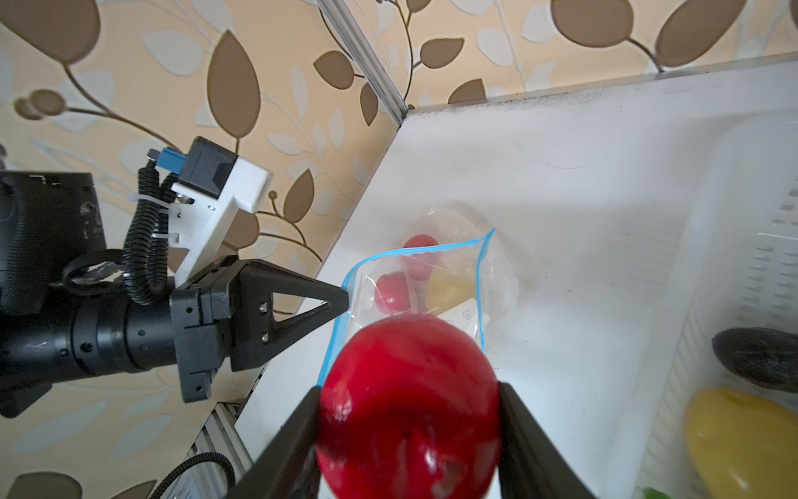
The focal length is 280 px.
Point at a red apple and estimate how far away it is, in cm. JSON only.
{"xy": [408, 413], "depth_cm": 7.5}
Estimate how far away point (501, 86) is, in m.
0.548
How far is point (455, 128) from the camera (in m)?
0.565
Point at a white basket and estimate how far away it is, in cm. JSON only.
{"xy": [732, 285], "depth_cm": 25.1}
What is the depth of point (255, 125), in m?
0.509
